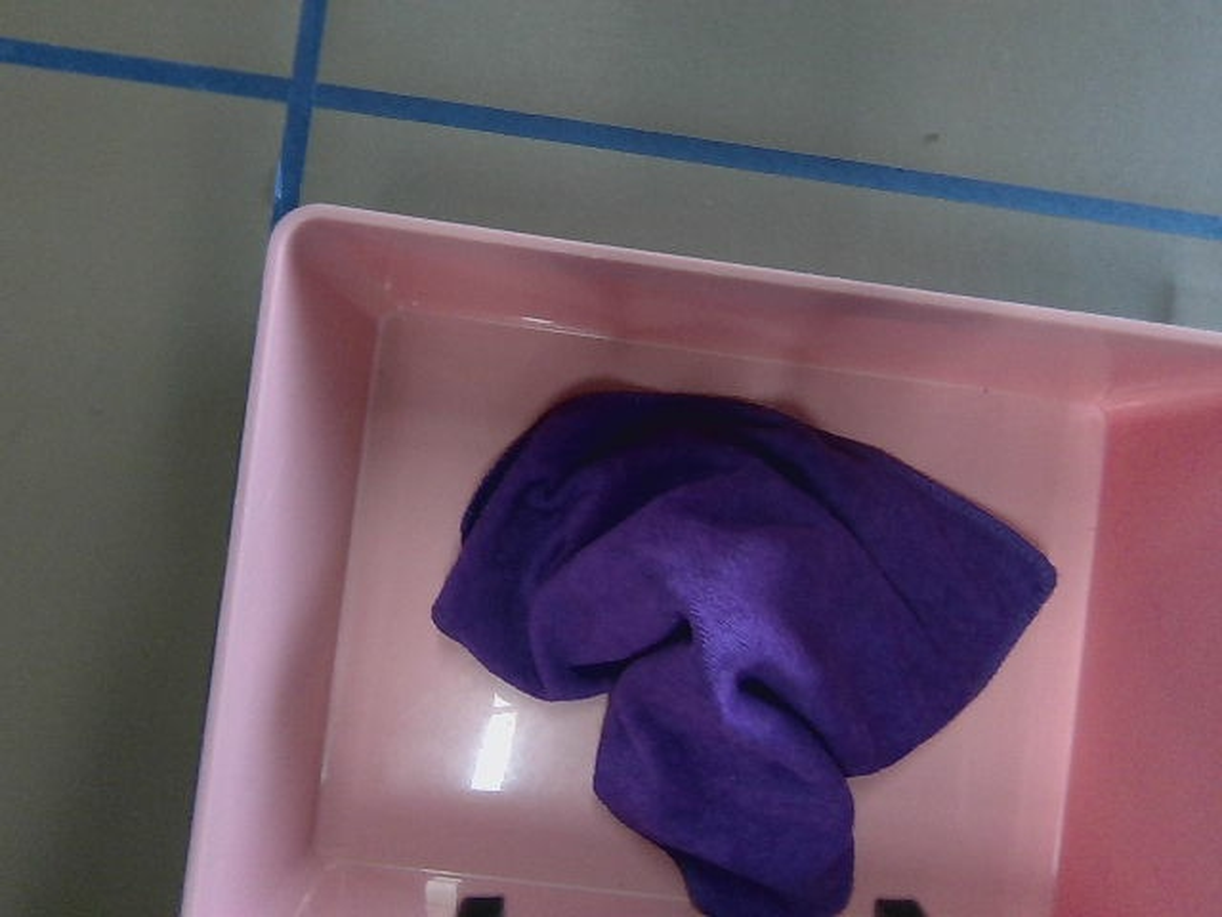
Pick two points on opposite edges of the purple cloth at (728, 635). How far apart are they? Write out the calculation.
True size ≈ 19.0 cm
Endpoints: (486, 476), (906, 752)
Size in the image = sqrt((906 - 486)^2 + (752 - 476)^2) = 503 px
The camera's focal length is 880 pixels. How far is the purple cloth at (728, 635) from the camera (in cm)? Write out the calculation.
Depth = focal length * true size / size in the image = 880 * 19.0 / 503 = 33.2 cm
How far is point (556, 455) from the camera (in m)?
0.34
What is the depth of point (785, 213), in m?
0.36
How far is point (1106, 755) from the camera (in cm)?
34.5
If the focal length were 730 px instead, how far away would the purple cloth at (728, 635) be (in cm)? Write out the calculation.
Depth = focal length * true size / size in the image = 730 * 19.0 / 503 = 27.6 cm
